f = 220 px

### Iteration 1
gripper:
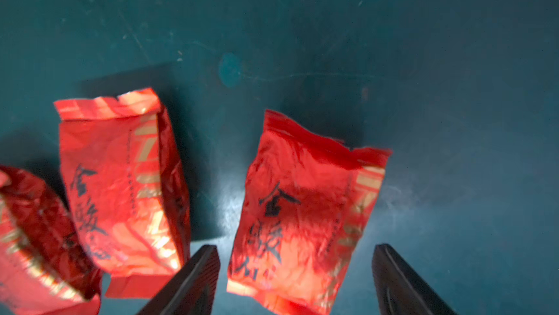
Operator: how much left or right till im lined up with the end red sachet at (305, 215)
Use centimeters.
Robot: For the fingers to line up with the end red sachet at (305, 215), the hand should shift 0.5 centimetres to the right.

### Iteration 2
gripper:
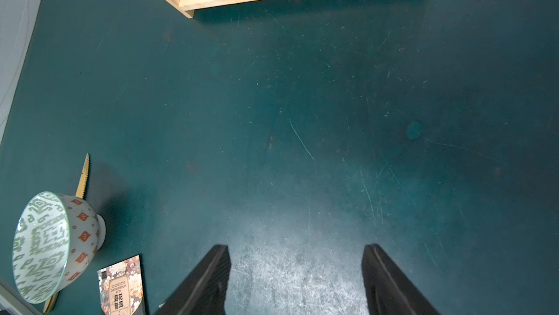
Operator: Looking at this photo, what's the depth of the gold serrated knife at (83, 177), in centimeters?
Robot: The camera's distance to the gold serrated knife at (83, 177) comes out to 34.0 centimetres.

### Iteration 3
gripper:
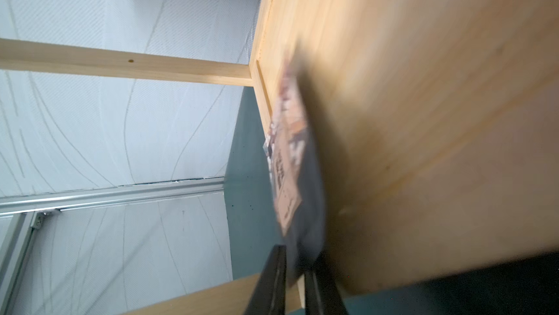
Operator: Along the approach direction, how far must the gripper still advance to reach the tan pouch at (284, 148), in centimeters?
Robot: The forward distance from the fingertips along the tool axis to the tan pouch at (284, 148) is 3.6 centimetres.

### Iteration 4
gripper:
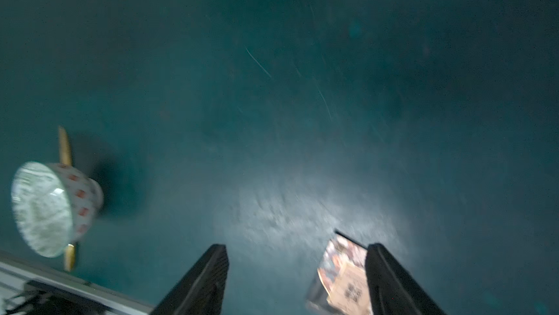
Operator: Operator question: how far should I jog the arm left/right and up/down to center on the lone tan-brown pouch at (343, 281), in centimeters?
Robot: Before approaching the lone tan-brown pouch at (343, 281), the arm must first move 5.4 centimetres to the right and 14.2 centimetres down.
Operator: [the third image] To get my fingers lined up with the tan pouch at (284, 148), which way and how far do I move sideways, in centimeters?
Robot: The arm's lateral step to align the jaws with the tan pouch at (284, 148) is 0.4 centimetres to the left.
